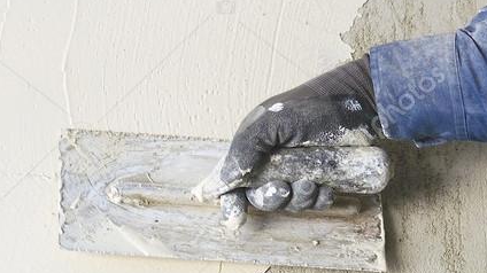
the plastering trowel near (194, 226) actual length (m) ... 0.27
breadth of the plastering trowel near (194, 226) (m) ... 0.10
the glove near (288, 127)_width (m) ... 0.10
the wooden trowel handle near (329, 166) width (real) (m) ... 0.03
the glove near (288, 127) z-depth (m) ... 1.36
